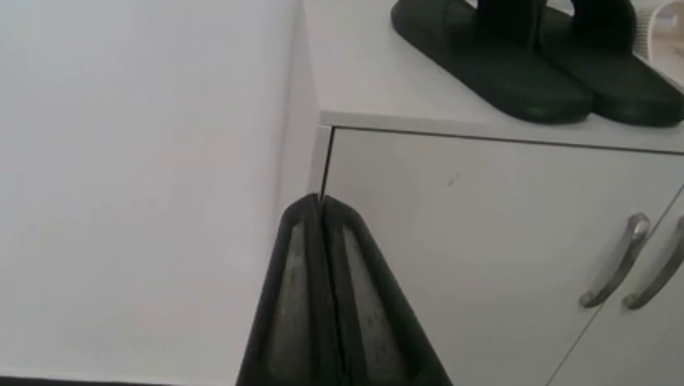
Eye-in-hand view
**What's the spatial distance between the point at (678, 376) and the point at (217, 284)?
a: 24 inches
b: 50 inches
c: 12 inches
d: 102 inches**
a

**Roughly how far is the point at (250, 108) from the point at (507, 323) in the actual scene?
a: 9 inches
b: 5 inches
c: 29 inches
d: 16 inches**
d

**Which of these two is further from the camera: the point at (217, 284), the point at (250, 108)?
a: the point at (250, 108)
b: the point at (217, 284)**
b

**Does the point at (678, 376) sit beyond the 17 inches mark from the camera?
a: No
b: Yes**
b

**Can you see whether the point at (434, 202) or the point at (171, 312) is farther from the camera?
a: the point at (434, 202)
b: the point at (171, 312)**
b

**How much distance lies between the point at (583, 323) and the point at (171, 312), point to point?
a: 39 inches
b: 25 inches**
b

